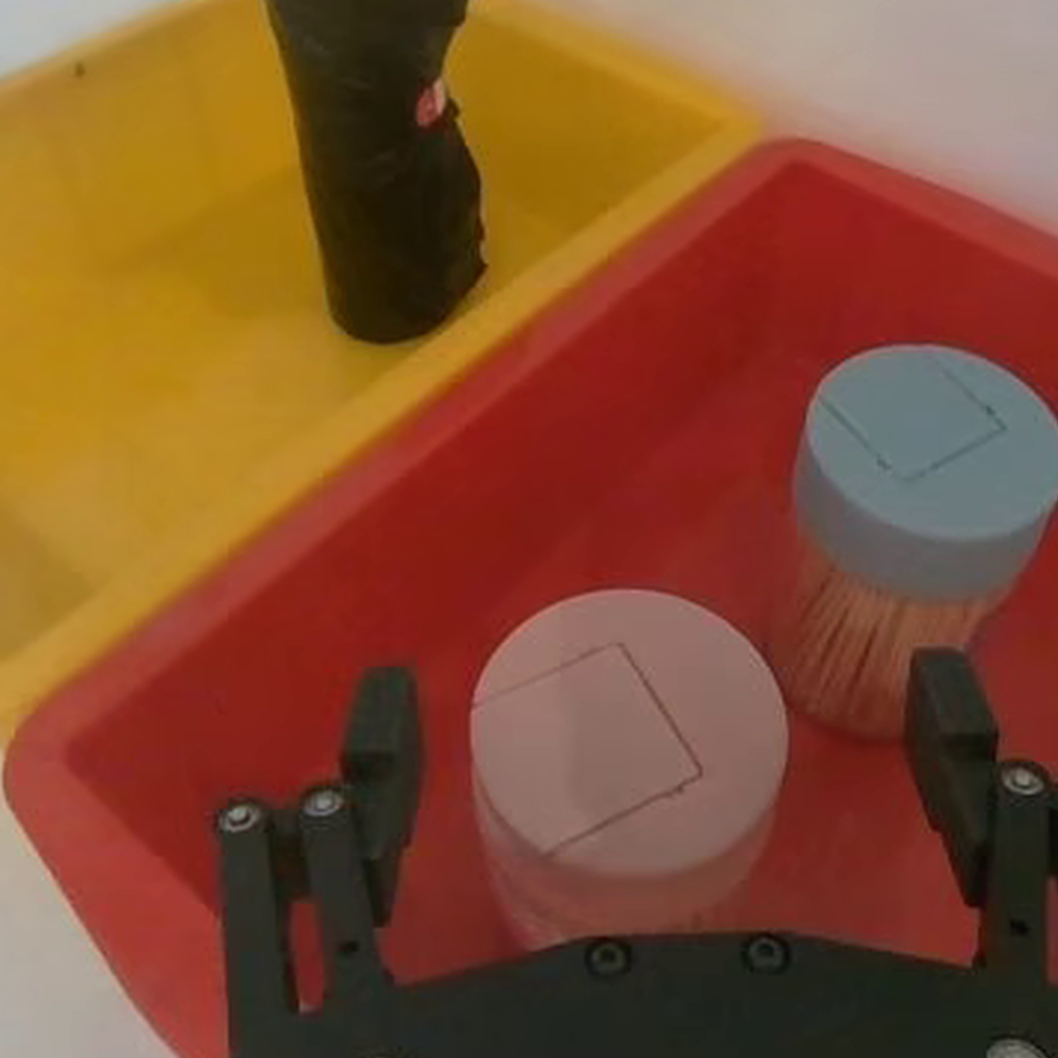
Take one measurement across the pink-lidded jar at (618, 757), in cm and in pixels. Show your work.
Physical size: about 4.8 cm
Edge pixels: (472, 770), (788, 744)
Size in the image = sqrt((788 - 472)^2 + (770 - 744)^2) = 317 px
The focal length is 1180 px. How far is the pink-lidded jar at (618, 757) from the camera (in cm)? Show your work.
Depth = focal length * physical size / size in the image = 1180 * 4.8 / 317 = 17.9 cm
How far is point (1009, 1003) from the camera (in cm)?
10.4
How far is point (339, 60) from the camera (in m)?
0.28
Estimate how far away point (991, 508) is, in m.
0.21
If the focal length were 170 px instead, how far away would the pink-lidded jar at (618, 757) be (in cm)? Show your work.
Depth = focal length * physical size / size in the image = 170 * 4.8 / 317 = 2.6 cm
